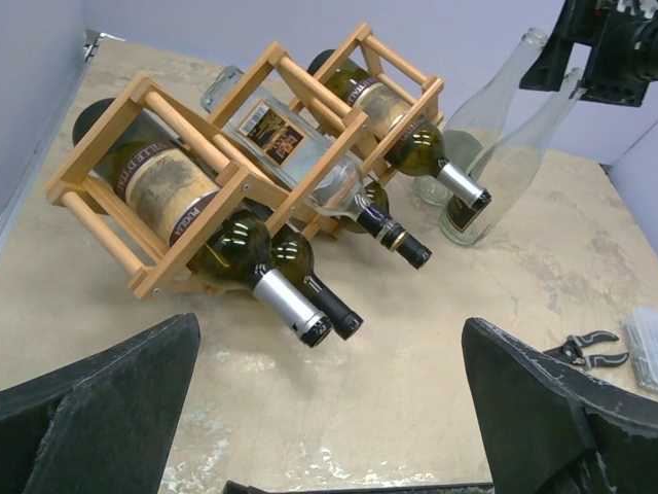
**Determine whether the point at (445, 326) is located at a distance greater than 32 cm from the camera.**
Yes

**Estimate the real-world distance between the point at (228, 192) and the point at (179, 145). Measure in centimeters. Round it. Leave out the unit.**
12

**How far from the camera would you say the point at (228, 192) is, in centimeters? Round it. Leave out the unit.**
33

